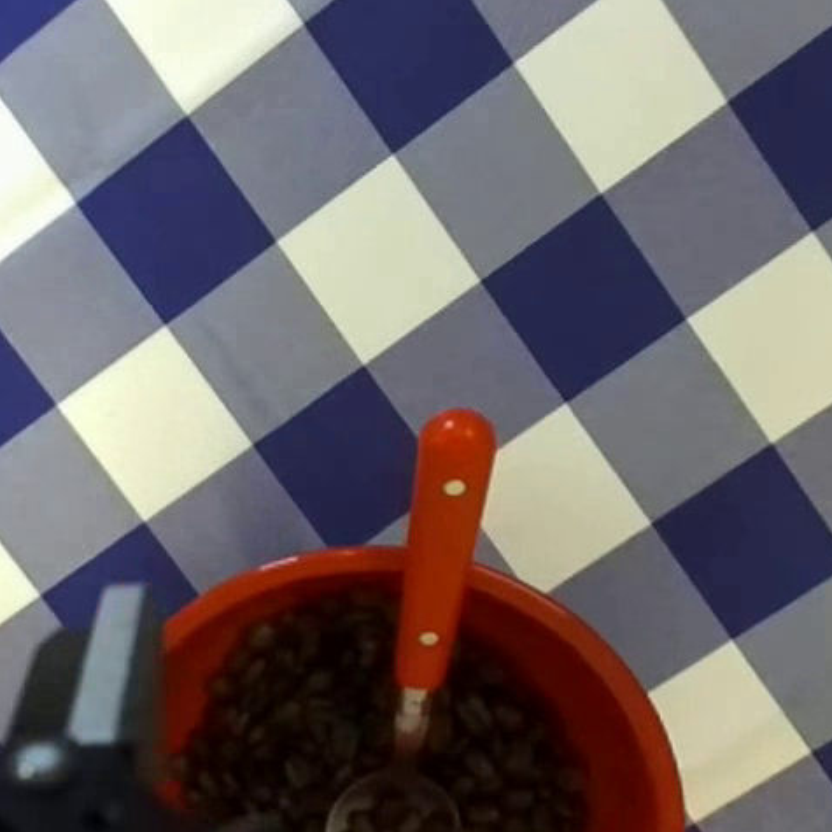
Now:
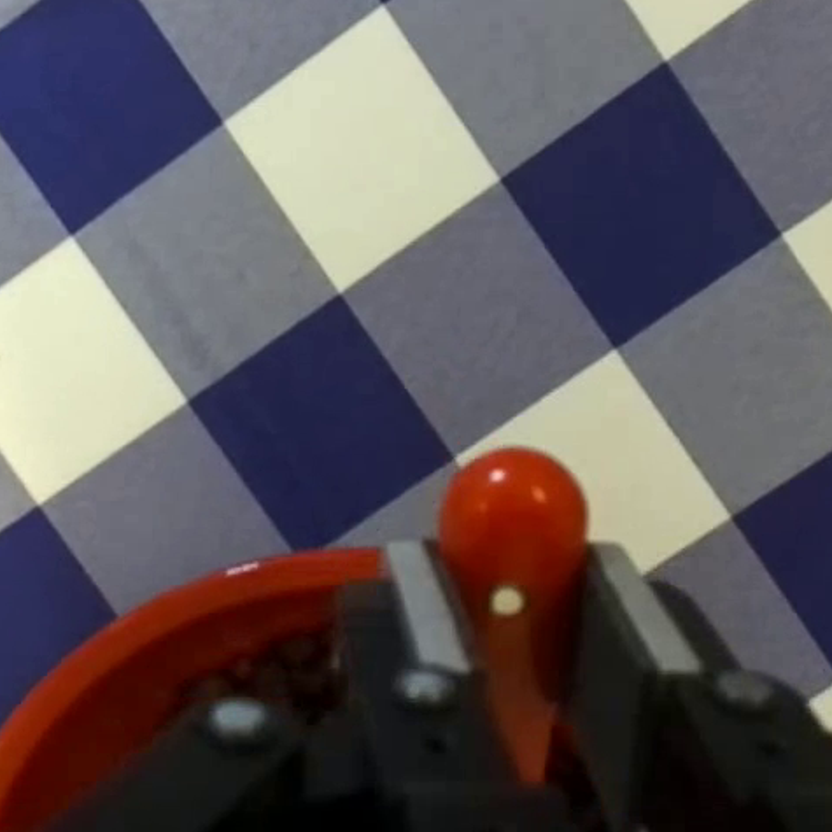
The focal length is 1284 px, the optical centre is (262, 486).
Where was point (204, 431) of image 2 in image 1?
[264, 466]
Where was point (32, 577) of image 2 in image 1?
[140, 573]
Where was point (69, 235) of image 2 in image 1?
[163, 325]
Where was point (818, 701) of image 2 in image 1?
[716, 653]
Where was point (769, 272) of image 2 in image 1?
[678, 345]
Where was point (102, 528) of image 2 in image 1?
[190, 536]
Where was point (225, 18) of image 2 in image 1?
[275, 165]
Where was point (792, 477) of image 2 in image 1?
[695, 494]
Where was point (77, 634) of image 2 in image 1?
[170, 610]
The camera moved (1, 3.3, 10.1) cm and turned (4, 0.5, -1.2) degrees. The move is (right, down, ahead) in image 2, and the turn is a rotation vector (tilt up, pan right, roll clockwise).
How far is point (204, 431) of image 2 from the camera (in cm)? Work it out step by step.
In image 1: (264, 466)
Lens distortion: small
Without the rotation = (264, 466) rotated by (-4, -0.5, 1.2) degrees = (252, 556)
Shift in y = 556 - 431 = 125 px
Pixels from centre = 556 - 486 = 70 px
Depth = (focal length · move down - pixels from centre · move ahead) / shift = (1284 · 3.3 - 70 · 10.1) / 125 = (4237.2 - 707) / 125 = 3530.2 / 125 = 28.2 cm
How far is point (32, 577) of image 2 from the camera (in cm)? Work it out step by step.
In image 1: (140, 573)
Lens distortion: small
Without the rotation = (140, 573) rotated by (-4, -0.5, 1.2) degrees = (125, 661)
Shift in x = 125 - 32 = 93 px
Pixels from centre = 125 - 262 = -137 px
Depth = (focal length · move right - pixels from centre · move ahead) / shift = (1284 · 1 - (-137) · 10.1) / 93 = (1284 - (-1383.7)) / 93 = 2667.7 / 93 = 28.7 cm
